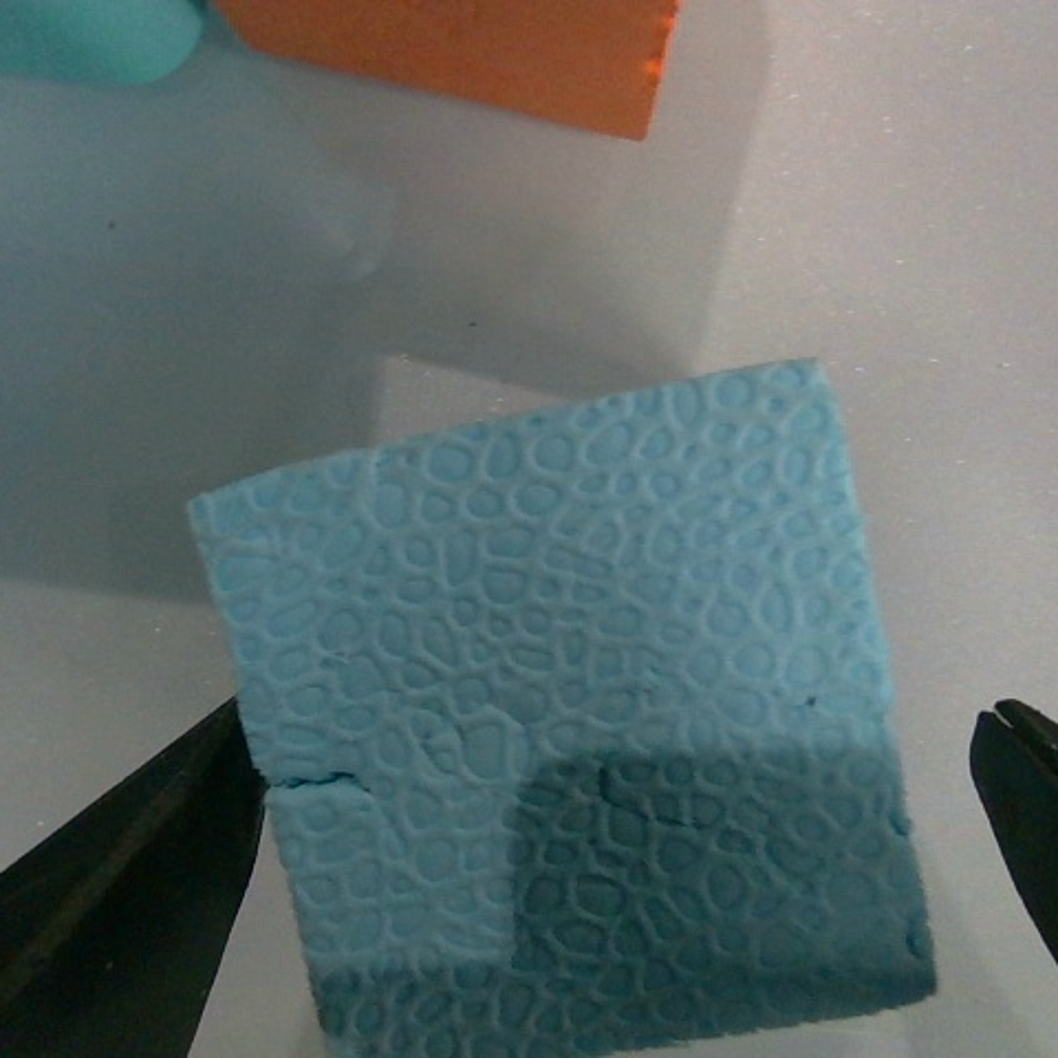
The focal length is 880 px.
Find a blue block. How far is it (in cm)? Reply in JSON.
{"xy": [549, 708], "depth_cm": 7.7}
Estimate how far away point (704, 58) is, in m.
0.135
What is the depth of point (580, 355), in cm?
13.8
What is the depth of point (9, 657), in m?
0.141
